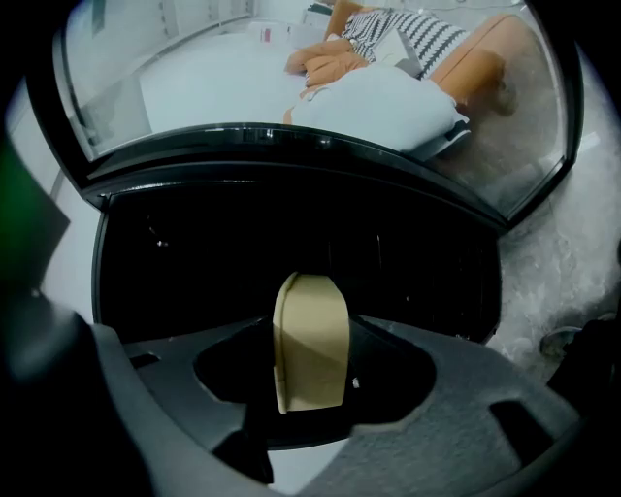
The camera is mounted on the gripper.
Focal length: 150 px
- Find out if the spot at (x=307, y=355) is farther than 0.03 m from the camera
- Yes
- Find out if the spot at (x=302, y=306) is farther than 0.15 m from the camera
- No
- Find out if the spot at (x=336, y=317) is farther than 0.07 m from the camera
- Yes
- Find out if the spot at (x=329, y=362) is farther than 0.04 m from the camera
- Yes
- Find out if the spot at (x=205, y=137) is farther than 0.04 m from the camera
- Yes
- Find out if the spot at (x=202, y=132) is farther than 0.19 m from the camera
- No
